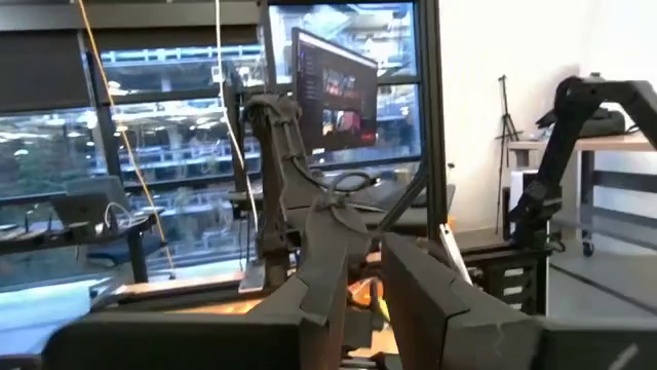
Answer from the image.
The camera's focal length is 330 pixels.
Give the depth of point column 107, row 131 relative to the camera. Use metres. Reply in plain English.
The photo places point column 107, row 131 at a depth of 2.99m.
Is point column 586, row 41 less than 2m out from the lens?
No.
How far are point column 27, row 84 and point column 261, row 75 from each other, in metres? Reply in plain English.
Measured point to point, point column 27, row 84 and point column 261, row 75 are 1.94m apart.
